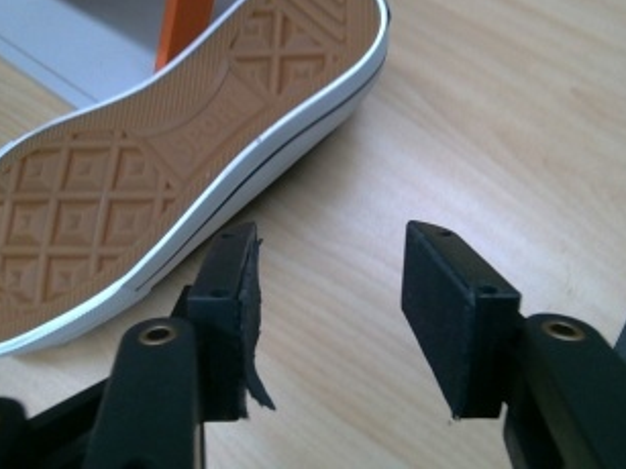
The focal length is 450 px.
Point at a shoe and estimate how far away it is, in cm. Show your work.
Position in the image: (84, 211)
Endpoints: (113, 100), (203, 239)
Apparent size = √((203 − 113)² + (239 − 100)²) = 166 px
Real size ≈ 7.6 cm
Depth = focal length × real size / apparent size = 450 × 7.6 / 166 = 20.6 cm
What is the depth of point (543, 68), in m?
0.28
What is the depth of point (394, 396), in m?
0.21
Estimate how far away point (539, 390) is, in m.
0.06
